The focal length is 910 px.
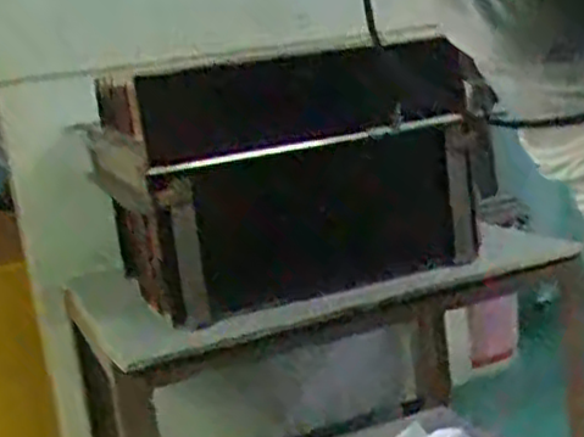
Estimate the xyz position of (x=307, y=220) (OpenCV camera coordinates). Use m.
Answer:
(0.021, 0.003, 1.214)

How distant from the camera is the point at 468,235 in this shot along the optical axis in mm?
1181

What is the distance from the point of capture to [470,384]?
165.2 centimetres

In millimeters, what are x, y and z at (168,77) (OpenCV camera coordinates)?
(-139, -160, 1034)

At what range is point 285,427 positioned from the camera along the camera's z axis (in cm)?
180.4

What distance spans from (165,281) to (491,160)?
46.3cm

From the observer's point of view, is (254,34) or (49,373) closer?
(254,34)

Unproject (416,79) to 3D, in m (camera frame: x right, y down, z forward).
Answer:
(0.153, -0.171, 1.108)

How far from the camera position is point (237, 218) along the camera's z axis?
3.699ft

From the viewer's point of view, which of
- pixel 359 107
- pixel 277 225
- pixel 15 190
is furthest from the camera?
pixel 15 190

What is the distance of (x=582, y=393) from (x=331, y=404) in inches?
24.31

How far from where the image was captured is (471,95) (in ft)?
3.804

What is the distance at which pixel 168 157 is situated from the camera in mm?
1044

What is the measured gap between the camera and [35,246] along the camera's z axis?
4.654 ft

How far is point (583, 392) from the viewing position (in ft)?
4.634

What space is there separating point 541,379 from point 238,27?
783mm

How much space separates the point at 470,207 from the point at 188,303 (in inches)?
15.22

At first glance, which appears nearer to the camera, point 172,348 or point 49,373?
point 172,348

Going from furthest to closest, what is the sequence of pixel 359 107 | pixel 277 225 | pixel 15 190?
1. pixel 15 190
2. pixel 277 225
3. pixel 359 107

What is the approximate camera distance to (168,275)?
3.427 ft

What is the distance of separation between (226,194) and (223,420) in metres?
0.670

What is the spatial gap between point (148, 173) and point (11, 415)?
1.964ft
